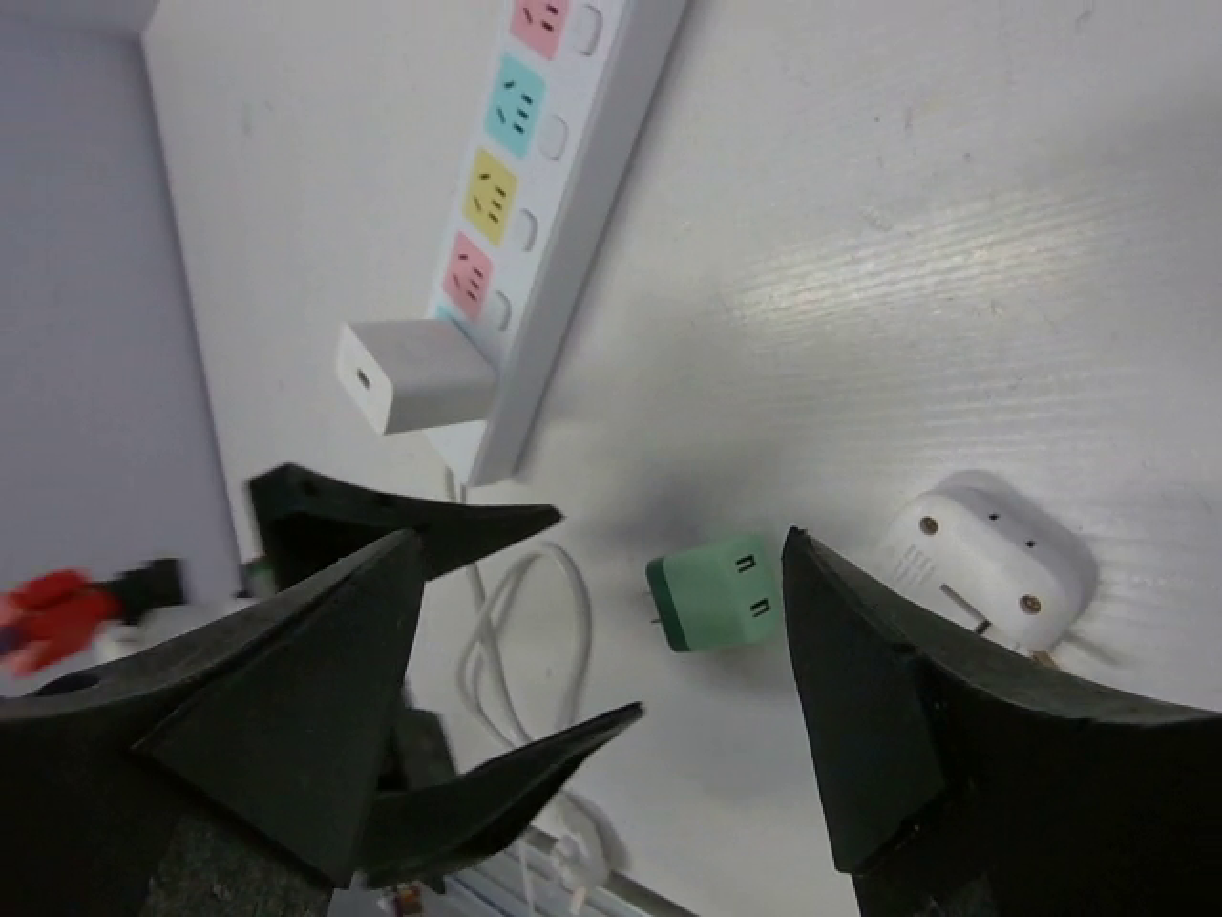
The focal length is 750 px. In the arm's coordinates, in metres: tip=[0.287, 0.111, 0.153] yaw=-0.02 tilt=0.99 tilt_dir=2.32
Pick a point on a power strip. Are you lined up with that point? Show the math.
Power strip: at (575, 65)
Spot straight below the gripper: (937, 442)
Gap right in the image ≈ -0.140 m
Gap up in the image ≈ 0.133 m
Image right, in the arm's axes = (cos(yaw), sin(yaw)) = (cos(-0.02), sin(-0.02)) = (1.000, -0.020)
Image up, in the arm's axes = (-sin(yaw), cos(yaw)) = (0.020, 1.000)
Move = gap right × image right + gap up × image up = -0.140 × (1.000, -0.020) + 0.133 × (0.020, 1.000) = (-0.137, 0.136) m
Goal = tip + move = (0.287, 0.111) + (-0.137, 0.136) = (0.150, 0.247) m
Length of the move = √((-0.137)² + 0.136²) = 0.193 m
Lined up (within 0.02 m)? 0.193 ≥ 0.02, so no
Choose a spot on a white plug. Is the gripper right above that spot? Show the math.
White plug: at (413, 373)
Spot straight below the gripper: (937, 442)
Gap right in the image ≈ -0.204 m
Gap up in the image ≈ 0.011 m
Image right, in the arm's axes = (cos(yaw), sin(yaw)) = (cos(-0.02), sin(-0.02)) = (1.000, -0.020)
Image up, in the arm's axes = (-sin(yaw), cos(yaw)) = (0.020, 1.000)
Move = gap right × image right + gap up × image up = -0.204 × (1.000, -0.020) + 0.011 × (0.020, 1.000) = (-0.204, 0.015) m
Goal = tip + move = (0.287, 0.111) + (-0.204, 0.015) = (0.083, 0.126) m
Length of the move = √((-0.204)² + 0.015²) = 0.205 m
Lined up (within 0.02 m)? 0.205 ≥ 0.02, so no
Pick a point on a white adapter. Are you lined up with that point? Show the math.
White adapter: at (974, 554)
Spot straight below the gripper: (937, 442)
Gap right in the image ≈ 0.023 m
Gap up in the image ≈ -0.029 m
Image right, in the arm's axes = (cos(yaw), sin(yaw)) = (cos(-0.02), sin(-0.02)) = (1.000, -0.020)
Image up, in the arm's axes = (-sin(yaw), cos(yaw)) = (0.020, 1.000)
Move = gap right × image right + gap up × image up = 0.023 × (1.000, -0.020) + (-0.029) × (0.020, 1.000) = (0.022, -0.029) m
Goal = tip + move = (0.287, 0.111) + (0.022, -0.029) = (0.309, 0.082) m
Length of the move = √(0.022² + (-0.029)²) = 0.036 m
Lined up (within 0.02 m)? 0.036 ≥ 0.02, so no
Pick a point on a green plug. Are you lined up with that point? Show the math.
Green plug: at (715, 591)
Spot straight below the gripper: (937, 442)
Gap right in the image ≈ -0.068 m
Gap up in the image ≈ -0.065 m
Image right, in the arm's axes = (cos(yaw), sin(yaw)) = (cos(-0.02), sin(-0.02)) = (1.000, -0.020)
Image up, in the arm's axes = (-sin(yaw), cos(yaw)) = (0.020, 1.000)
Move = gap right × image right + gap up × image up = -0.068 × (1.000, -0.020) + (-0.065) × (0.020, 1.000) = (-0.069, -0.064) m
Goal = tip + move = (0.287, 0.111) + (-0.069, -0.064) = (0.218, 0.047) m
Length of the move = √((-0.069)² + (-0.064)²) = 0.094 m
Lined up (within 0.02 m)? 0.094 ≥ 0.02, so no
